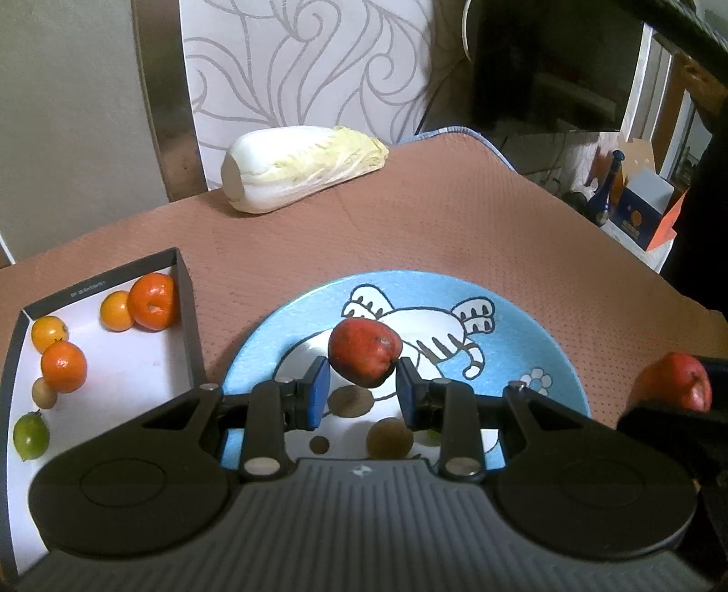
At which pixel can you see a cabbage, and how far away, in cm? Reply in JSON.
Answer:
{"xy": [300, 167], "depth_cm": 31.8}

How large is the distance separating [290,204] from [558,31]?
2.291 feet

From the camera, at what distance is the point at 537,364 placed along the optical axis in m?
0.192

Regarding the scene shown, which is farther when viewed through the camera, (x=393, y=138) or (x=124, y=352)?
(x=393, y=138)

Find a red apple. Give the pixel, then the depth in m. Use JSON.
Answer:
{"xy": [364, 352], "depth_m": 0.145}

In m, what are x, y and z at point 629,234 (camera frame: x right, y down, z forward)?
(1.052, -0.207, 1.034)

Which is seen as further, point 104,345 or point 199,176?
point 199,176

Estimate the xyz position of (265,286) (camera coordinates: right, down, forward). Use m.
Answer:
(-0.078, 0.000, 0.264)

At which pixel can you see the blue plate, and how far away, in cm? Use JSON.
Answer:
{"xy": [537, 337], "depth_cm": 19.6}

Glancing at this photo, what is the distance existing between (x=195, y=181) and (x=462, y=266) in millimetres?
349

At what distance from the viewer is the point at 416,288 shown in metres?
0.231

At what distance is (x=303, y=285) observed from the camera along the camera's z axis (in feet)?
0.875

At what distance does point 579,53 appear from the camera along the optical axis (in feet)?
1.850

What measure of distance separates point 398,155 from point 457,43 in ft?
1.031

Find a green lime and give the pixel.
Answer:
[31, 434]

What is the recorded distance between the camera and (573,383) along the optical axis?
6.66 inches

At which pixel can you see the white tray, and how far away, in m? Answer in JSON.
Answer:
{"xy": [137, 364], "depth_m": 0.201}

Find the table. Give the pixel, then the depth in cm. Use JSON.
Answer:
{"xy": [455, 228], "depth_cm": 33.1}

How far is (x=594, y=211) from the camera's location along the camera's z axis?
1024 millimetres

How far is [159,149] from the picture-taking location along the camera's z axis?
345 mm

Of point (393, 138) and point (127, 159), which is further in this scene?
point (393, 138)

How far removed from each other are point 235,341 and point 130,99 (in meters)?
0.326

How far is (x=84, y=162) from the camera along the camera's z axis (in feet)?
0.973
